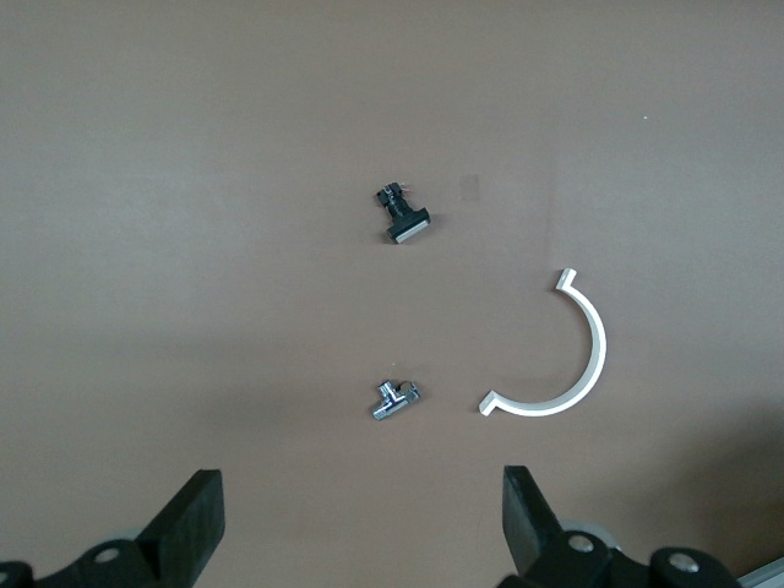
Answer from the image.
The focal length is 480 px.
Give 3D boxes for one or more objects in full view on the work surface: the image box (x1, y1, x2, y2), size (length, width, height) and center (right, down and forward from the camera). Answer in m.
1. black plastic part: [376, 183, 431, 243]; [0.064, 0.045, 0.031]; [0.007, -0.090, 0.537] m

